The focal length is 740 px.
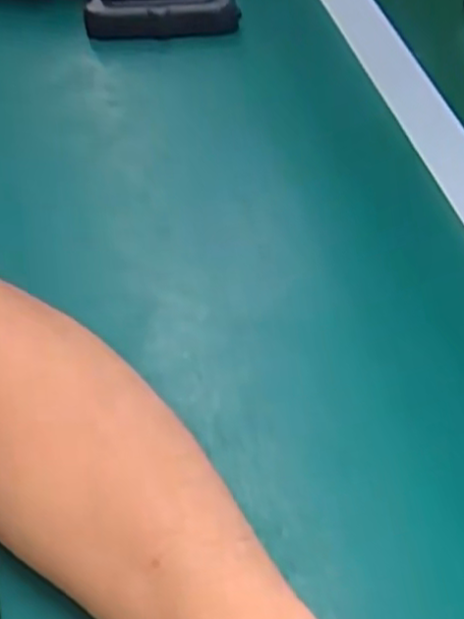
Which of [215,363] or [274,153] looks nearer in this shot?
[215,363]

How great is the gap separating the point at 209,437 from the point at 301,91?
0.279m

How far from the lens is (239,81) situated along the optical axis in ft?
1.782

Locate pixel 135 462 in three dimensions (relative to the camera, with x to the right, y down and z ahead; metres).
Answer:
(-0.038, 0.060, 0.289)

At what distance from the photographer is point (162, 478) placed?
0.941ft

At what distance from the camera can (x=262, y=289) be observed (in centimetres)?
44.9

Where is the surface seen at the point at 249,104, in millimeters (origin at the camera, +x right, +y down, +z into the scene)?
(13, -138, 532)

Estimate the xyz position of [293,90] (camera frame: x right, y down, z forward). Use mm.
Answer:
(44, -150, 537)

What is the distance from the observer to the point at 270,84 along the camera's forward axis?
1.779 feet

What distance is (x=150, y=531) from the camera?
27.4 centimetres

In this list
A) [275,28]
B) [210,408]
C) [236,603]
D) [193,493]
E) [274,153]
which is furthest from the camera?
[275,28]

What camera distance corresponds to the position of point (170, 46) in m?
0.566

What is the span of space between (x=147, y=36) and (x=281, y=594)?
0.442 metres

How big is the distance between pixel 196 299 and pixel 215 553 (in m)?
0.193

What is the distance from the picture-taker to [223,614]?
9.94 inches

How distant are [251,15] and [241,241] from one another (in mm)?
211

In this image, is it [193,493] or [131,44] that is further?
[131,44]

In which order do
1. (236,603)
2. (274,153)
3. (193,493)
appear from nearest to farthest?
(236,603) < (193,493) < (274,153)

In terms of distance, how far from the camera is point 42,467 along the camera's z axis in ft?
0.954

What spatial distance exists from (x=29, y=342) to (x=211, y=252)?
17.9cm

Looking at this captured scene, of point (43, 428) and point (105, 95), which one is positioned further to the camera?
point (105, 95)

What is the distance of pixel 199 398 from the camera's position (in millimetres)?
388

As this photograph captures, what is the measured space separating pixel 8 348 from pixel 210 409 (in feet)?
0.374
